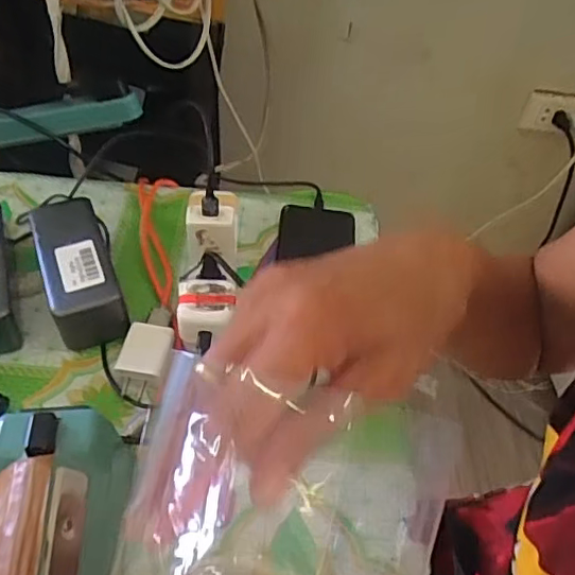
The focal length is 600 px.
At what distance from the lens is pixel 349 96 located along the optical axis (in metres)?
1.146

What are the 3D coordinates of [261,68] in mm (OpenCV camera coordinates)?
(-44, -368, 1007)

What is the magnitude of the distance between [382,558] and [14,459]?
0.760 feet

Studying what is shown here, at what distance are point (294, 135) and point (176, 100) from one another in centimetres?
44.4

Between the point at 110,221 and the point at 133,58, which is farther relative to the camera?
the point at 133,58

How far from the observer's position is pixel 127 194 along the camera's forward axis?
613 mm

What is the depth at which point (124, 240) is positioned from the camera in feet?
1.878

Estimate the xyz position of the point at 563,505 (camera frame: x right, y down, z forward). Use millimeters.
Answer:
(118, 93, 256)

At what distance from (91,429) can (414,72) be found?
3.067 ft

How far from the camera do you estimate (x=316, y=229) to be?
1.968 ft

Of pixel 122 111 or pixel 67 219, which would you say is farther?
pixel 122 111

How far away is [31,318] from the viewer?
0.506m

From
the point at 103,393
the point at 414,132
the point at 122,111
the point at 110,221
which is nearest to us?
the point at 103,393

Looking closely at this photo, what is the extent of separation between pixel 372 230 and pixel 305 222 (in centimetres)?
7.4

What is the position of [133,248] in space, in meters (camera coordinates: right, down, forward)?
(-0.146, -0.037, 0.567)

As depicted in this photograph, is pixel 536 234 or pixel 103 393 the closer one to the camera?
pixel 103 393

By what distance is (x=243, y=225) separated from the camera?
604mm

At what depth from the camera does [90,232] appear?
0.508 m

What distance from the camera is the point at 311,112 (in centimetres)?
116.4

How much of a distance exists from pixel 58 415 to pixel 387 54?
2.903 feet

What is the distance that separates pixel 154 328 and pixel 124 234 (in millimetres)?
136

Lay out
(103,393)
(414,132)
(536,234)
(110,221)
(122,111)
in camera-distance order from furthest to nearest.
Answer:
(414,132) > (536,234) > (122,111) > (110,221) > (103,393)

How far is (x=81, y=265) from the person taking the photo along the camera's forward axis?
0.478m
